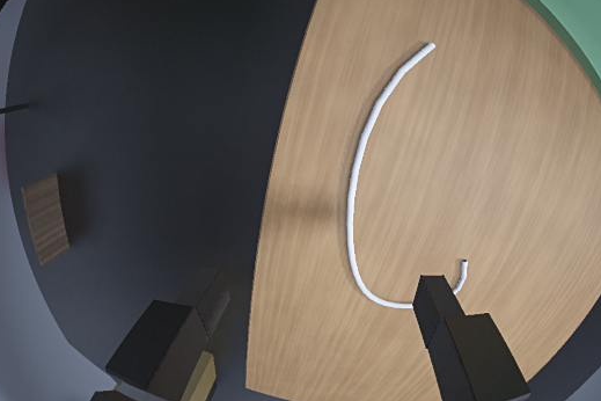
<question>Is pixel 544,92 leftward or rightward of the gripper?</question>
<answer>Right.</answer>
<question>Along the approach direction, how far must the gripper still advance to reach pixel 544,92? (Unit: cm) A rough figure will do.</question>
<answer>10 cm.</answer>
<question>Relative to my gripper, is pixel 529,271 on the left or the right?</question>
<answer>Right.</answer>
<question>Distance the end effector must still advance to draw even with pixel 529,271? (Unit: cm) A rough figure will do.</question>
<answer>9 cm.</answer>
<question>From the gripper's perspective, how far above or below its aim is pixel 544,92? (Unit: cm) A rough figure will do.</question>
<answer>13 cm up.</answer>
